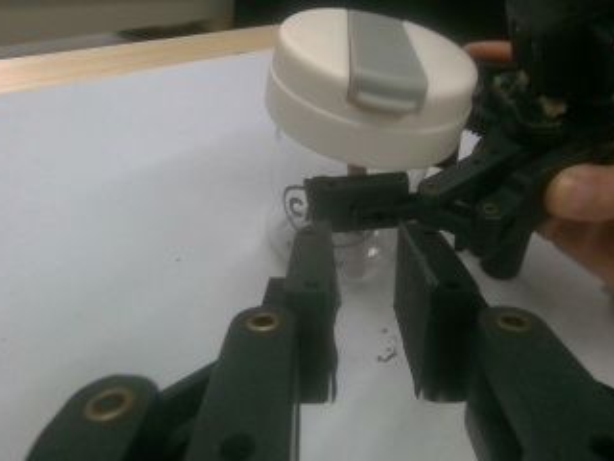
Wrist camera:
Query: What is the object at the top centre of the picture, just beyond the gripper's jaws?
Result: It is a clear jar with a white lid that has a grey tab on it.
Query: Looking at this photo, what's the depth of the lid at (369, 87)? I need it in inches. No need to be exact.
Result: Depth: 5 inches.
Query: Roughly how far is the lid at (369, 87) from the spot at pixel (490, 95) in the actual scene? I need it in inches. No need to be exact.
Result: Approximately 3 inches.
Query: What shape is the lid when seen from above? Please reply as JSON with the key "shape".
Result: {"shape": "round"}
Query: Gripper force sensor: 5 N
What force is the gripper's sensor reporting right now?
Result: The gripper force sensor is reporting 5 N.
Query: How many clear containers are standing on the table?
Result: Just one
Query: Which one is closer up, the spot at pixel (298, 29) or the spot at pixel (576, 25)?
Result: The spot at pixel (576, 25), by the look of it.
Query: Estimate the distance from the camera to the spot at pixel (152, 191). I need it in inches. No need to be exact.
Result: The camera is 10 inches from the spot at pixel (152, 191).
